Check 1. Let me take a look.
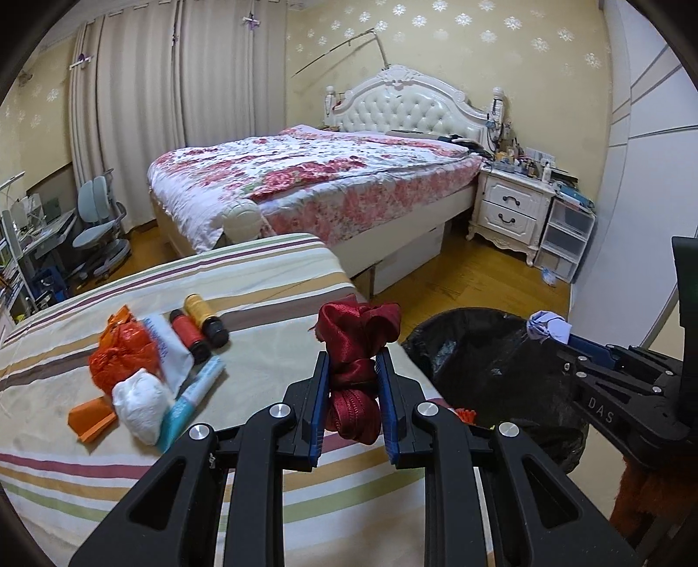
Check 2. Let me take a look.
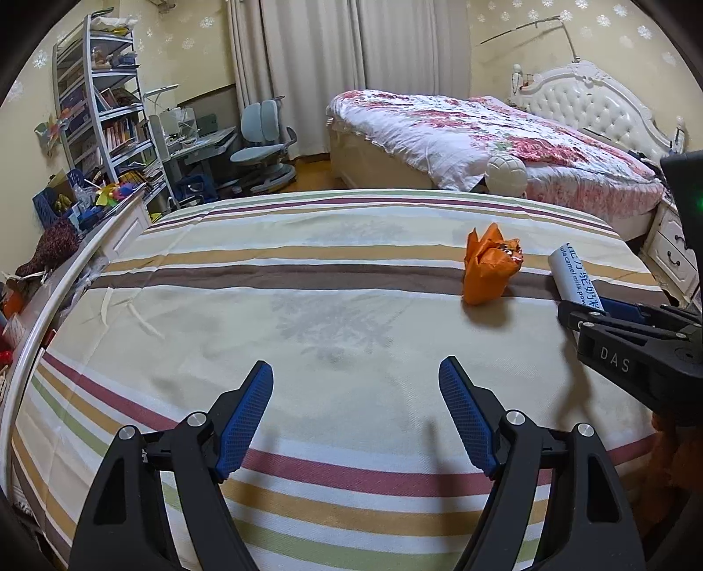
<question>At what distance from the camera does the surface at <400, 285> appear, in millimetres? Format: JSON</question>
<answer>{"estimate_mm": 200}</answer>
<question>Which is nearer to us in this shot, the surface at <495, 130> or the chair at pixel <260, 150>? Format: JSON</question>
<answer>{"estimate": "surface at <495, 130>"}</answer>
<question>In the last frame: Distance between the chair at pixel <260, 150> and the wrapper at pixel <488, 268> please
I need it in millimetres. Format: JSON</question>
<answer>{"estimate_mm": 2298}</answer>
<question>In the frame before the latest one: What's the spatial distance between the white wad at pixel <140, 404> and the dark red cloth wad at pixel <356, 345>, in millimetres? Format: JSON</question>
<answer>{"estimate_mm": 165}</answer>
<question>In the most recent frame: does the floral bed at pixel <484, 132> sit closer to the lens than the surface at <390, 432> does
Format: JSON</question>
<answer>{"estimate": false}</answer>
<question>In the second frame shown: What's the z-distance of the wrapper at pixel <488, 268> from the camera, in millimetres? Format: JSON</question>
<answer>{"estimate_mm": 157}</answer>
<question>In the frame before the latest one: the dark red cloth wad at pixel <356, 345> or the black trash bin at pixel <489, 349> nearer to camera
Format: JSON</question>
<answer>{"estimate": "dark red cloth wad"}</answer>
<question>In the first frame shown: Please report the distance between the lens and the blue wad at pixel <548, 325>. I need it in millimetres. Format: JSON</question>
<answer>{"estimate_mm": 175}</answer>
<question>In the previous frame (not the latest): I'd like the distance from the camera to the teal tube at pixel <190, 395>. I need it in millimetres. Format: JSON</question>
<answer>{"estimate_mm": 170}</answer>
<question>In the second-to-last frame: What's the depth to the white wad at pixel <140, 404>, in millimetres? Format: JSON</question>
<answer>{"estimate_mm": 134}</answer>
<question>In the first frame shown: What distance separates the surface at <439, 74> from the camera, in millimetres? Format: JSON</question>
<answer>{"estimate_mm": 1649}</answer>
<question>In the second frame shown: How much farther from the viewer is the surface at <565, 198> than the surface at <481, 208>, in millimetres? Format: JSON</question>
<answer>{"estimate_mm": 271}</answer>
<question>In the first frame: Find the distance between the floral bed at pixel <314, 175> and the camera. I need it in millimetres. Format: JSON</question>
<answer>{"estimate_mm": 748}</answer>
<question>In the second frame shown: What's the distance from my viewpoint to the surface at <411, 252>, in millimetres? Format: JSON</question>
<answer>{"estimate_mm": 229}</answer>
